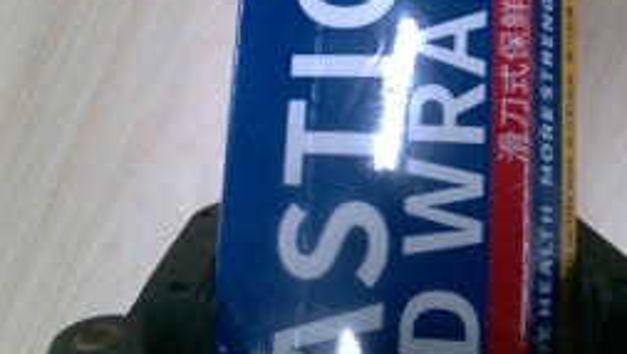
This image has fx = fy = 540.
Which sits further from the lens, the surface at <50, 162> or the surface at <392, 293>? the surface at <50, 162>
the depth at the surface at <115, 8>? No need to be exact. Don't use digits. twenty-three centimetres
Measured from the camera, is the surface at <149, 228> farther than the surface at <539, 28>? yes
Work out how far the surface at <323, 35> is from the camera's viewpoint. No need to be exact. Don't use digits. seven centimetres
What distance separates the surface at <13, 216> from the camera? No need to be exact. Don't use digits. twenty-two centimetres
